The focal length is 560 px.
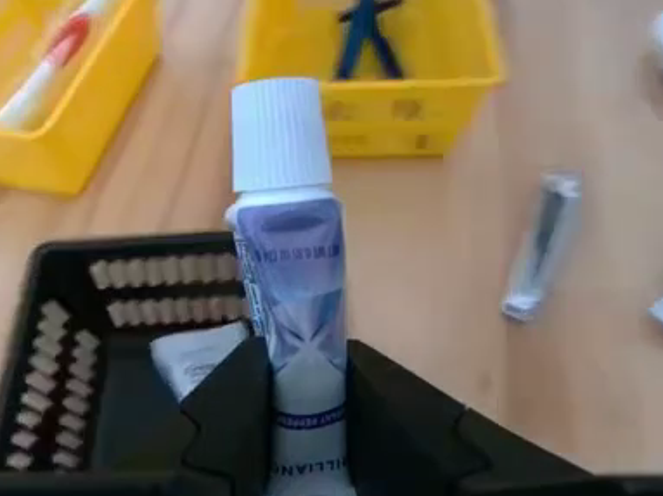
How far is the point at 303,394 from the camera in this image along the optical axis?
0.089m

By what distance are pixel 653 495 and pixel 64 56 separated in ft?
1.058

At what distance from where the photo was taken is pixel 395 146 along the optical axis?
286 millimetres

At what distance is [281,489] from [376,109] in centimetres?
20.1

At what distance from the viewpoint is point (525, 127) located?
0.310 m

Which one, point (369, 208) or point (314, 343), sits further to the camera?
point (369, 208)

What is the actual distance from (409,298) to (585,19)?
228 mm

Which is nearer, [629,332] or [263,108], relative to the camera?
[263,108]

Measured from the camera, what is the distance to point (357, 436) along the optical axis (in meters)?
0.090

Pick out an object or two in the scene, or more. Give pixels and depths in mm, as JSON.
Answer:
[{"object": "mini white-and-blue tube", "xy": [284, 239], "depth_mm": 87}, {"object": "white cap", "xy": [276, 128], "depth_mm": 93}, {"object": "black bin", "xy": [102, 362], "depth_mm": 220}]

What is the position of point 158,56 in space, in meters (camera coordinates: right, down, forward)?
(-0.109, -0.121, 0.346)

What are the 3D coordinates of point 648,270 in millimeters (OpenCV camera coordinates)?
(134, 10, 259)

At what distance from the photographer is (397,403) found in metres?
0.078

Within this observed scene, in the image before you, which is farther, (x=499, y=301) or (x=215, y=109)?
(x=215, y=109)

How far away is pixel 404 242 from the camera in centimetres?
26.6

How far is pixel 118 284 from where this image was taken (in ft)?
0.686

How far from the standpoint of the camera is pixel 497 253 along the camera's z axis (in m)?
0.263

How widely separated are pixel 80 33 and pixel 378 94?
0.167 meters
